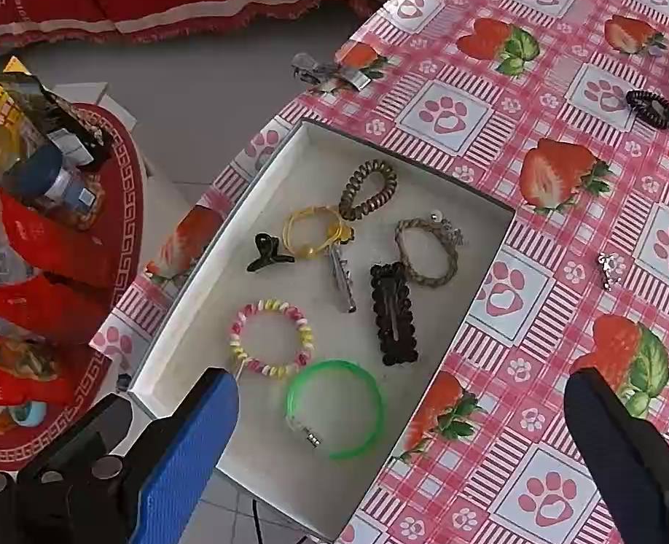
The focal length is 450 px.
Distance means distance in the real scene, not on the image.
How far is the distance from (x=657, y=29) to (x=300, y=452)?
2.024ft

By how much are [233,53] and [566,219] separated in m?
1.163

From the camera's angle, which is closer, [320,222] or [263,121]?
[320,222]

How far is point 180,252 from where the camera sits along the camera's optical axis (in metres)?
0.404

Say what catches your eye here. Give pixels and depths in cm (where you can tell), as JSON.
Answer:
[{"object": "silver clip", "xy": [331, 72], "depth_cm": 45.3}, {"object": "black spiral tie", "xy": [651, 108]}, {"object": "black barrette", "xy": [393, 313], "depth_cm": 34.7}, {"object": "pastel bead bracelet", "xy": [270, 337]}, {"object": "green bangle", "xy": [334, 408]}, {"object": "shallow white tray", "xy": [192, 339], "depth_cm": 38.4}]

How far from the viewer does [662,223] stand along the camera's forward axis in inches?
12.86

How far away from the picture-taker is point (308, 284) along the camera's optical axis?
0.374m

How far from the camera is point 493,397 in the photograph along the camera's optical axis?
0.320 m

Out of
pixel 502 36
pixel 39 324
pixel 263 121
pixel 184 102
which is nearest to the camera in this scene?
pixel 502 36

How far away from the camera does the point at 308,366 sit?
1.153ft

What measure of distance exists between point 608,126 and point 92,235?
778 millimetres

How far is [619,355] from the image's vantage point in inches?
12.02

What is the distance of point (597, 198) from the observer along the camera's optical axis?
1.139 feet

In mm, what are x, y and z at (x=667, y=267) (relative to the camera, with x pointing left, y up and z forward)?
(-290, 1, 315)

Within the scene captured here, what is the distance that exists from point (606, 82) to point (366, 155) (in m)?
0.275

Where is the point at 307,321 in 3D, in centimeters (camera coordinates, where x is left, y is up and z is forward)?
(2.2, -4.0, 36.1)

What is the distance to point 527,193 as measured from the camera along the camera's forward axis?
0.364 m

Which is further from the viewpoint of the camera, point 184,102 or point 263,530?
point 184,102
